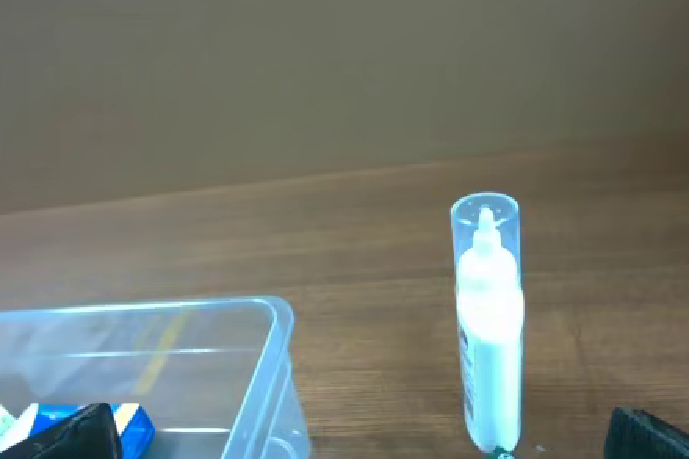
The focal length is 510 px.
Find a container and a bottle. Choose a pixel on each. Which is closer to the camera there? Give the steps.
Container: pixel (187, 357), depth: about 29.6 cm
Bottle: pixel (486, 212), depth: about 21.1 cm
Comparison: 21.1 < 29.6
Closer: bottle
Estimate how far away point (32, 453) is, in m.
0.071
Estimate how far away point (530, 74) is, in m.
0.540
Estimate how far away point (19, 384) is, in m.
0.331
